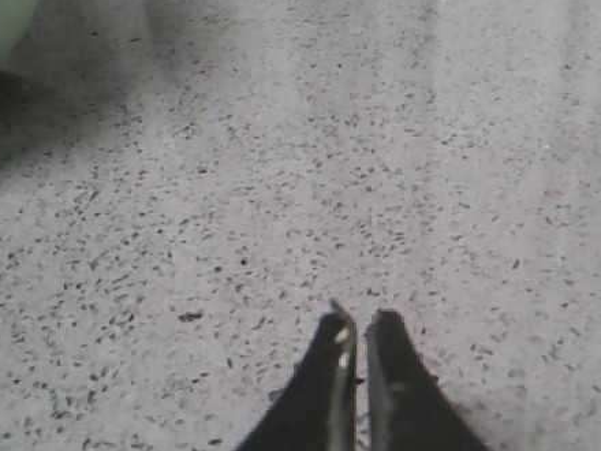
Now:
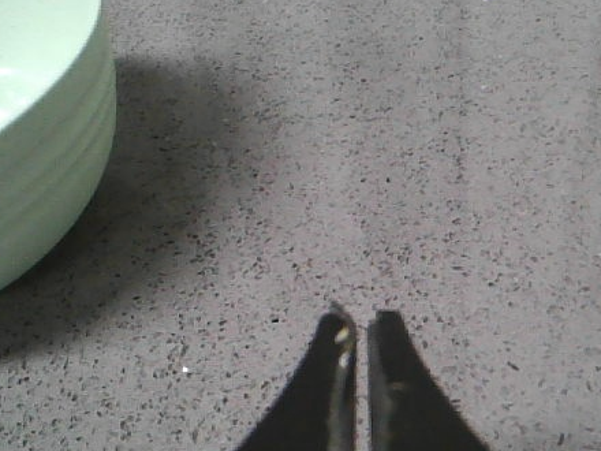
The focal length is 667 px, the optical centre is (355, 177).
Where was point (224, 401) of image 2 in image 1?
[134, 236]
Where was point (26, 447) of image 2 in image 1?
out of view
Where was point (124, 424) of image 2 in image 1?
[13, 255]
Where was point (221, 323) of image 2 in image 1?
[141, 173]
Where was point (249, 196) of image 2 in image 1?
[186, 77]
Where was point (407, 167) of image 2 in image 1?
[362, 57]
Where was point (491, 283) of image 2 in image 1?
[444, 141]
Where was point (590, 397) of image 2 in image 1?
[550, 229]
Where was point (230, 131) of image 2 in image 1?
[174, 30]
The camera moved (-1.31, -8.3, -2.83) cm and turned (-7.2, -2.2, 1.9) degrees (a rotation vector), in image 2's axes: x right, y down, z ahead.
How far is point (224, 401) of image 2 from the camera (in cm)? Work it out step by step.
Match in image 1: (134, 236)
Lens distortion: small
Without the rotation = (134, 236) rotated by (7.2, 2.2, -1.9) degrees = (164, 159)
Disparity in y = 159 - 401 = -242 px
Pixels from centre = 159 - 177 = -18 px
Depth = (focal length · move down - pixels from centre · move ahead) / disparity = (667 · (-8.3) - (-18) · (-2.83)) / (-242) = (-5536.1 - 50.94) / (-242) = -5587.04 / (-242) = 23.1 cm
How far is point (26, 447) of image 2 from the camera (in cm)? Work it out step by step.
Match in image 1: out of view, so can't triangulate
Depth by eye ≈ 22.6 cm
